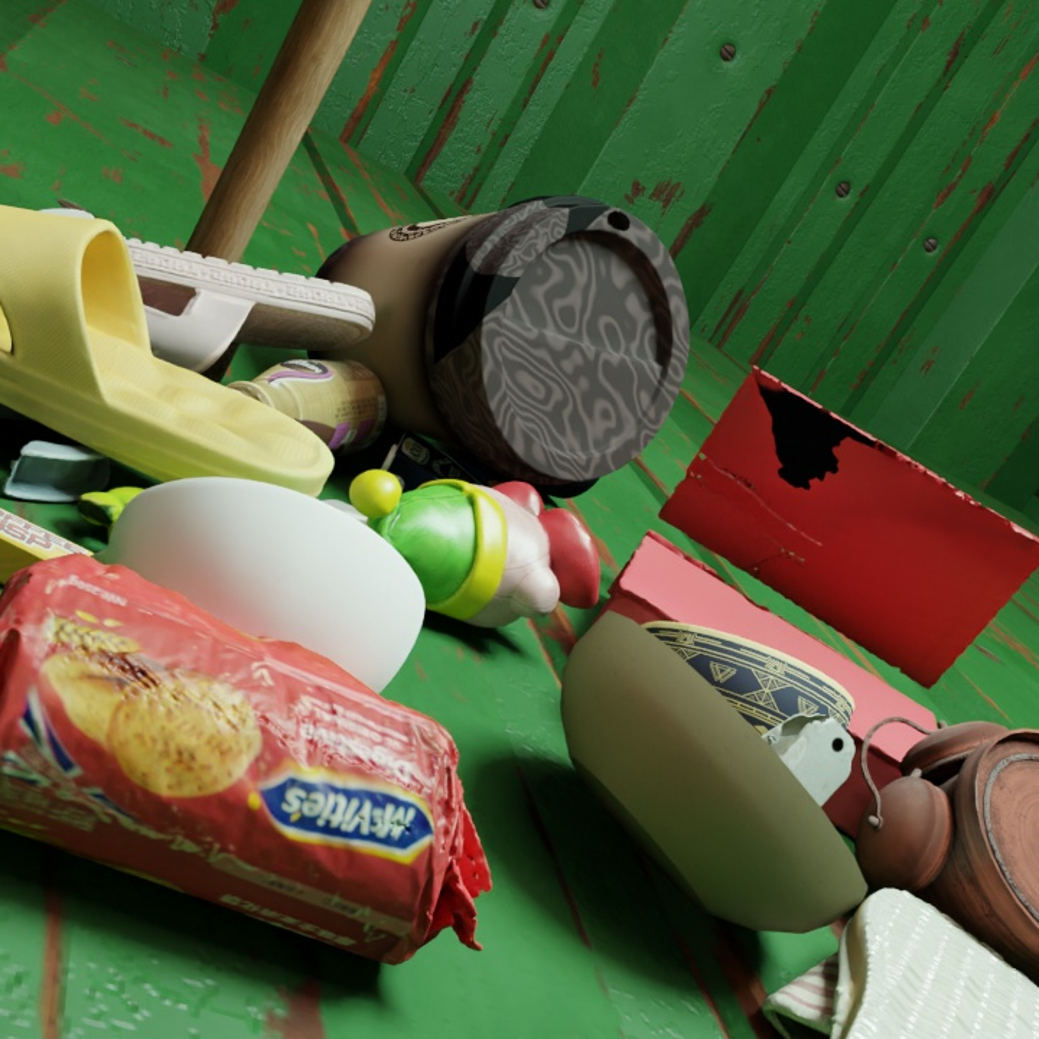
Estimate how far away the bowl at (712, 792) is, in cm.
53.9
